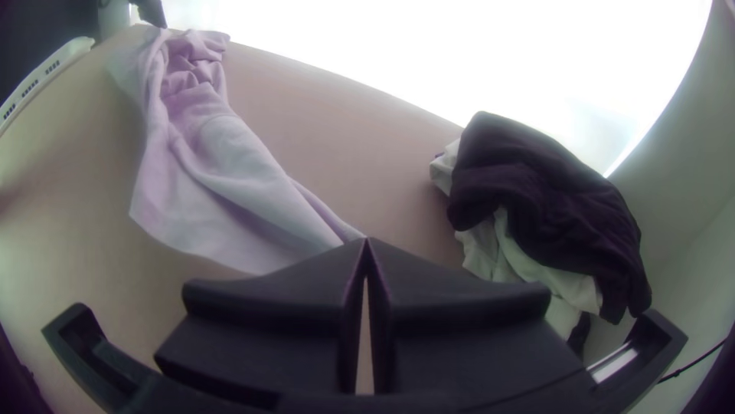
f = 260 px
I'd like to know which is nearer the camera: the spot at pixel column 527, row 21 or the spot at pixel column 521, row 281. -> The spot at pixel column 521, row 281.
In this picture, how far from the camera is the spot at pixel column 420, row 31? -> 525 mm.
How big is the depth gap between the spot at pixel column 266, row 126 and the spot at pixel column 351, row 220? -> 54 mm.
